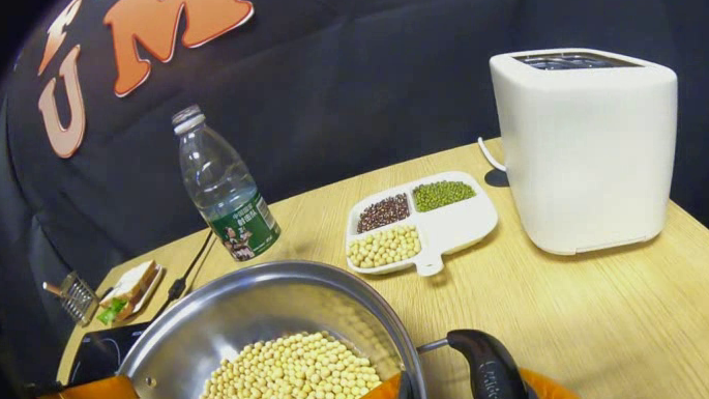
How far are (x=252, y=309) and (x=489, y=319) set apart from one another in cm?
18.0

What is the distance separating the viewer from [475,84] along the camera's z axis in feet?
1.846

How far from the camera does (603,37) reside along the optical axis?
448 mm

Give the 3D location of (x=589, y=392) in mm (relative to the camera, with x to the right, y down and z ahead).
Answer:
(124, 125, 121)

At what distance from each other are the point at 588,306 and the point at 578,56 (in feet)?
0.833

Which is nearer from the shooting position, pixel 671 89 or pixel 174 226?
pixel 671 89

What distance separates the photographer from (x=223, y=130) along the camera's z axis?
0.620 metres

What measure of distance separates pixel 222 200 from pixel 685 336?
1.248 ft

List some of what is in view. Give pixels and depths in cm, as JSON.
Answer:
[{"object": "white toaster", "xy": [583, 146], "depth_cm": 16.7}, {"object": "pot", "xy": [227, 325], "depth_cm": 24.2}]

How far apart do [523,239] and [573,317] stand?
4.13 inches

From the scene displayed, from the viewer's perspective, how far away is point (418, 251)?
28.7cm

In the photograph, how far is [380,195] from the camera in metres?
0.422

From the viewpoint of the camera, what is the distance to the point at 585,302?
17.7 cm

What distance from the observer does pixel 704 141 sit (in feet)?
1.130

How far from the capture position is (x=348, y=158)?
2.121ft

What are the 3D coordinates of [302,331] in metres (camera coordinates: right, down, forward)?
(-0.045, 0.109, 0.232)

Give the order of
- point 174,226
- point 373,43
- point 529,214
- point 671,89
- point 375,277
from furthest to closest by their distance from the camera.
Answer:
point 174,226, point 373,43, point 375,277, point 529,214, point 671,89

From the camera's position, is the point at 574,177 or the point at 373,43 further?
the point at 373,43
